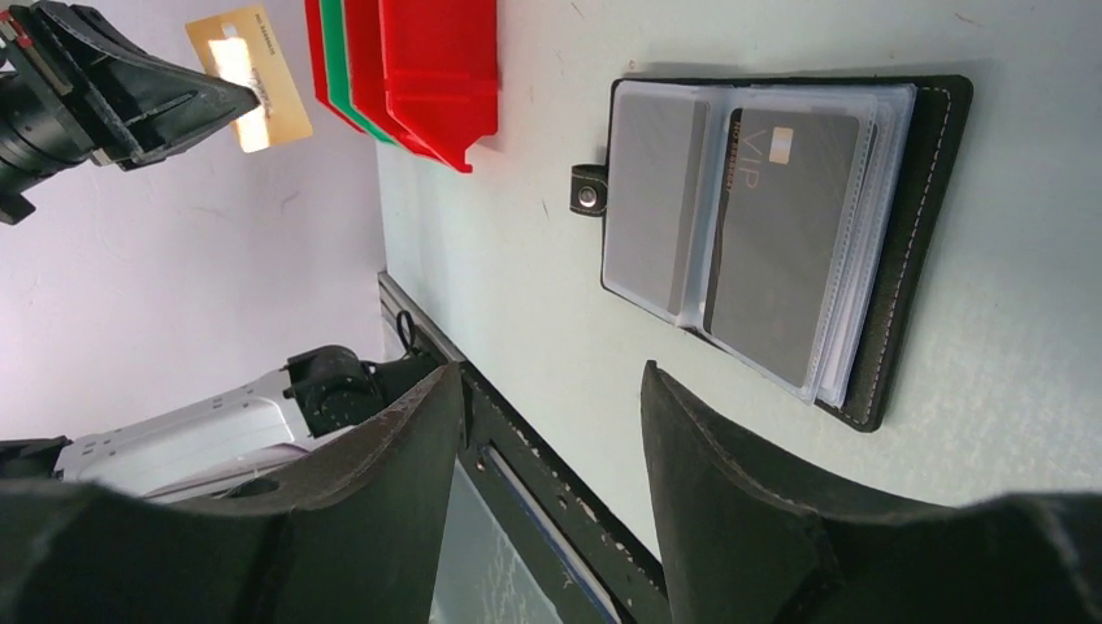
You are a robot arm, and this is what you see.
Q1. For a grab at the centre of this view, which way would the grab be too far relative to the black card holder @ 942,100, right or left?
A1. Left.

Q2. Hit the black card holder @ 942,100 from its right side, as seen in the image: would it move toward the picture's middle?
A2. Yes.

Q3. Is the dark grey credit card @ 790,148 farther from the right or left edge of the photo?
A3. Left.

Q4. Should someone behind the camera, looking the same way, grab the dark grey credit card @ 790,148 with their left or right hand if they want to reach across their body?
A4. Left.

